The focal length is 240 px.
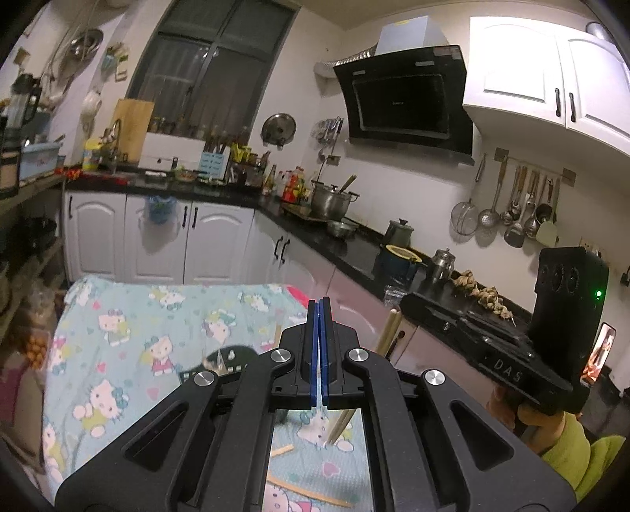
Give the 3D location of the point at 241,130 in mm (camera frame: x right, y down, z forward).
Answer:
(-613, -1012, 1794)

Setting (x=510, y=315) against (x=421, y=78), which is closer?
(x=510, y=315)

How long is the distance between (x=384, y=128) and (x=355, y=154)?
1.262ft

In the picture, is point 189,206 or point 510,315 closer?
point 510,315

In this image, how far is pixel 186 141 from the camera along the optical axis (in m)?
1.535

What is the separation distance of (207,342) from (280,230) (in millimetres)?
815

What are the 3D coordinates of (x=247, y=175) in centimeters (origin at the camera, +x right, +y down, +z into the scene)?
(-53.2, -59.6, 180.7)

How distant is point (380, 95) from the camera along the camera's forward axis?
1.149 m

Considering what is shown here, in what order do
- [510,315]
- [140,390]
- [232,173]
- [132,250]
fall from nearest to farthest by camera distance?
[140,390] → [510,315] → [132,250] → [232,173]

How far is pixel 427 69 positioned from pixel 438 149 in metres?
0.437

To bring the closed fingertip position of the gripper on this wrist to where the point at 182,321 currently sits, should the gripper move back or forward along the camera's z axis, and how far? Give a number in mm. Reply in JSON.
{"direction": "forward", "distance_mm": 407}

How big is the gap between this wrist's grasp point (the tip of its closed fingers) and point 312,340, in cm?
4.3

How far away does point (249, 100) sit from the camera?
5.722ft

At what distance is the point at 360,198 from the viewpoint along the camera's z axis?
1.565 metres

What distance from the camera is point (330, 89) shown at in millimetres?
1868

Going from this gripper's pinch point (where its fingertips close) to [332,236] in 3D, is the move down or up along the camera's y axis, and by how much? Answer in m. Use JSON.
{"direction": "up", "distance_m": 0.104}

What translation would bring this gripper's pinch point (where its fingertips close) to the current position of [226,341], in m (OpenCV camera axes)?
(-0.213, 0.184, 0.399)

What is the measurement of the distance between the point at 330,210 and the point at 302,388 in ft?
4.283

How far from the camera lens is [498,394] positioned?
0.124 m

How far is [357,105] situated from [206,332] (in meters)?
1.489

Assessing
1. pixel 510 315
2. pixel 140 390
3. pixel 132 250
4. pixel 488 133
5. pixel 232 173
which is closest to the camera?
pixel 140 390

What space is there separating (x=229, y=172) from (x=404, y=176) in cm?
129.6

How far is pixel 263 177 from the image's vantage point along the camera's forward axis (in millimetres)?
1876

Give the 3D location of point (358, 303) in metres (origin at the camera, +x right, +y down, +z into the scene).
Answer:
(0.150, 0.179, 0.802)

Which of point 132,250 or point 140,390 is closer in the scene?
point 140,390

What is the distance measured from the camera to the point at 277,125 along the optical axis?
1.825 metres

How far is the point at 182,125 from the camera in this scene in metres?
1.504
